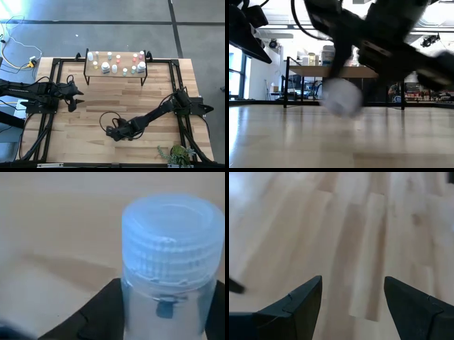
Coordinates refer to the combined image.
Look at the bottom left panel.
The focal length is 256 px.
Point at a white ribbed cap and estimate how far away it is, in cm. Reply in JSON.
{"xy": [173, 237], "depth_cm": 7.1}
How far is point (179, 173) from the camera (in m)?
0.112
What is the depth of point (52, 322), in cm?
25.4
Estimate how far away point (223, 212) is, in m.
0.109
